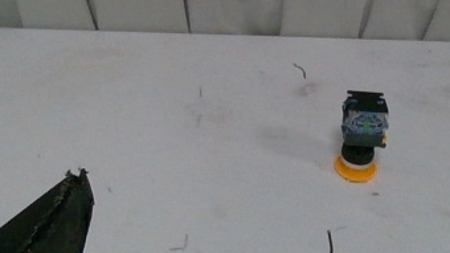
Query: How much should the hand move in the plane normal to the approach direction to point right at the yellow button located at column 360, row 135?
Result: 8.4 cm right / 20.2 cm down
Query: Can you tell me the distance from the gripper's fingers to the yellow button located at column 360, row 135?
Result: Approximately 35.4 cm
